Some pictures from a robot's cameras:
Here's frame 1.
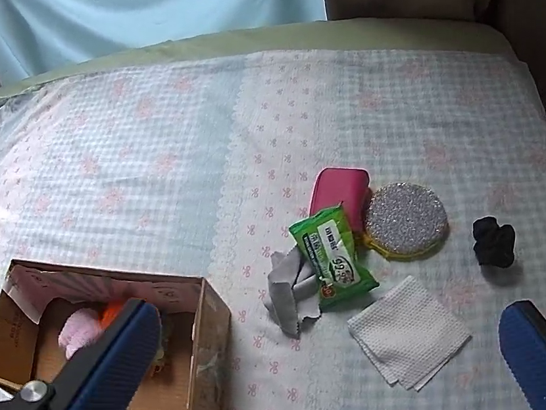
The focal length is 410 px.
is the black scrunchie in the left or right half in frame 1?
right
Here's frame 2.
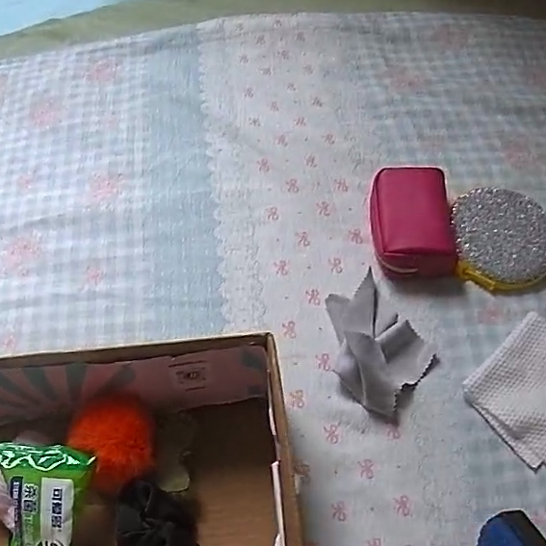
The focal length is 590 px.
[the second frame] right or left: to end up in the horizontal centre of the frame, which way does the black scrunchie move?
right
